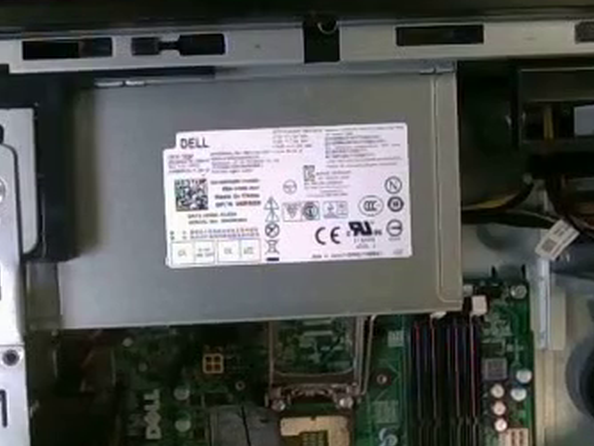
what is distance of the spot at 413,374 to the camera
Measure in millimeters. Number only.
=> 377
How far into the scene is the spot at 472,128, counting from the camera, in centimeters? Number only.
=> 39
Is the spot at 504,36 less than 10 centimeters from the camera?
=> no
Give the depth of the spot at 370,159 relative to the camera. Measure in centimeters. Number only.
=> 23
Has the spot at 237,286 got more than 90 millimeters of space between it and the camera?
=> yes
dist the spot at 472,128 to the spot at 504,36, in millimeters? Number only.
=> 170
